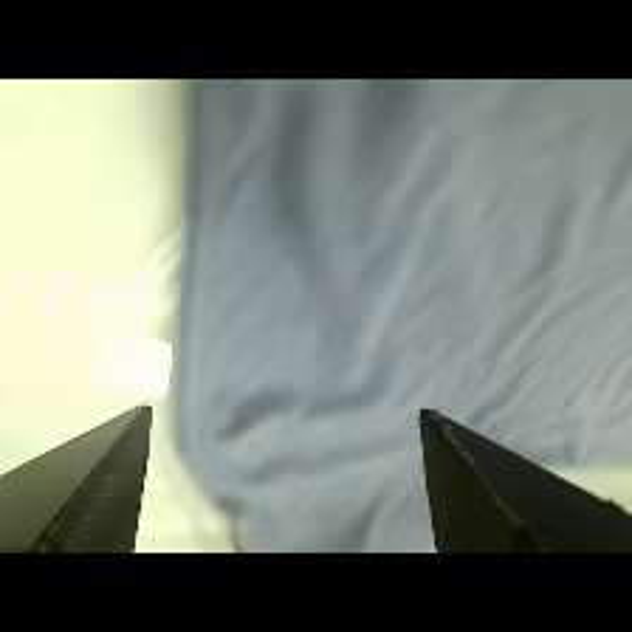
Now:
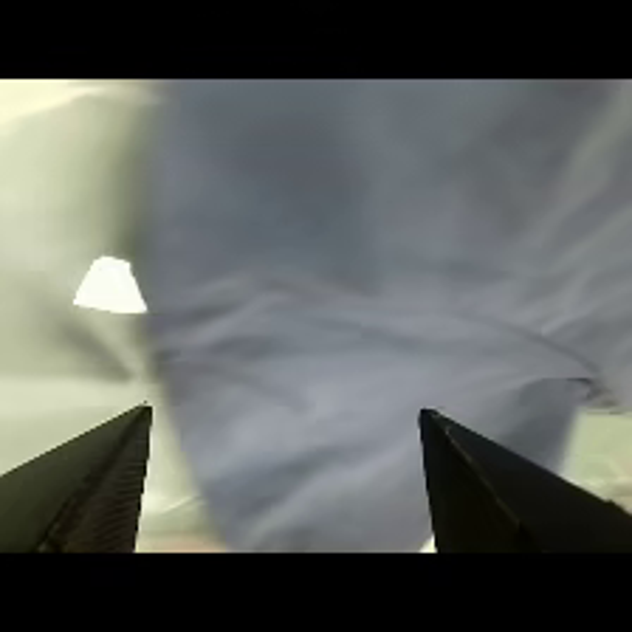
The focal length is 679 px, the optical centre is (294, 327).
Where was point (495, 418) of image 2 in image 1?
hidden
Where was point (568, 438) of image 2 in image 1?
hidden
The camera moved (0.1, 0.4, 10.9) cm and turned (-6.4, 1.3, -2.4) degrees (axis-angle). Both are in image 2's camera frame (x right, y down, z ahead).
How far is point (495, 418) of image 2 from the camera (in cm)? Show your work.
Match in image 1: hidden, so can't triangulate
Estimated depth ~ 30.0 cm
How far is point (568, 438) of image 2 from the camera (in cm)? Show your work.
Match in image 1: hidden, so can't triangulate
Estimated depth ~ 35.7 cm
